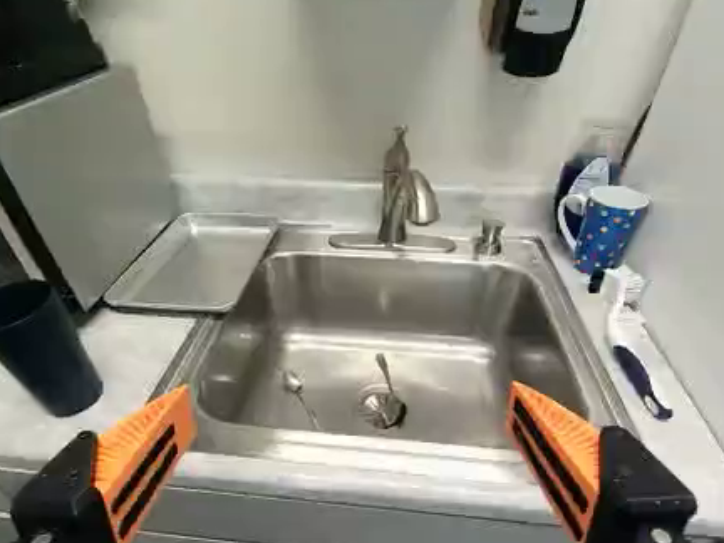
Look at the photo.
How far off is the tray at pixel x=195, y=265 from whoever took this picture?
The depth is 28.8 inches.
So how far is the tray at pixel x=195, y=265 from the spot at pixel x=691, y=356?
Roughly 30.7 inches in a straight line.
Check which of the spot at pixel x=656, y=510 and the spot at pixel x=411, y=513 is farther from the camera.
The spot at pixel x=411, y=513 is the more distant one.
For this image, determine the depth of the spot at pixel x=274, y=198.
33.0 inches.
I'd like the distance from the camera to the spot at pixel x=610, y=443.
It's about 4.9 inches away.
depth of the spot at pixel x=19, y=227
The camera is 18.2 inches from the spot at pixel x=19, y=227.
I want to know how far the spot at pixel x=108, y=384 is from the spot at pixel x=656, y=510.
Roughly 23.2 inches.
